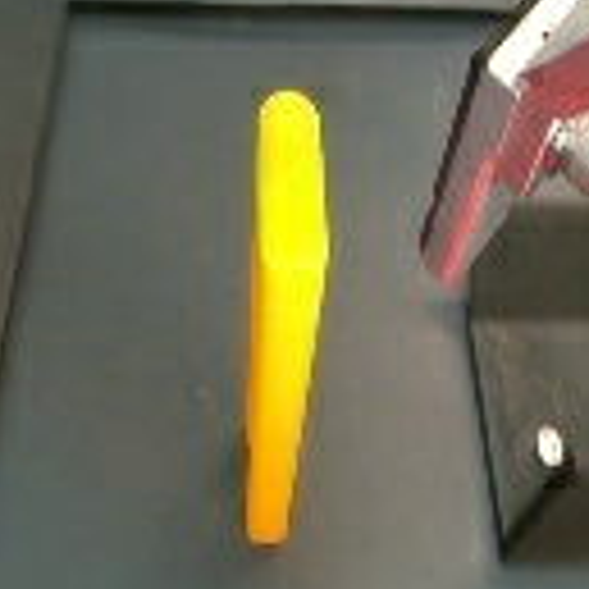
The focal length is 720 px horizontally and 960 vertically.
**Question:** Estimate how far from the lens pixel <299, 504> is. I need it in millimetres.
**Answer:** 293

**Question:** Is pixel <431, 422> in excess of 600 mm from the lens?
**Answer:** Nope.

**Question:** Pixel <481, 426> or pixel <385, 143>: which one is nearer the camera?
**Answer:** pixel <481, 426>

**Question:** From the viewpoint of this shot, is pixel <481, 504> under 520 mm away?
**Answer:** Yep.

**Question:** What is the distance between the camera and pixel <143, 449>? I need it in millimetres.
**Answer:** 297

**Question:** Find the distance between pixel <495, 308> and the camera. I need it in millimetres.
**Answer:** 323

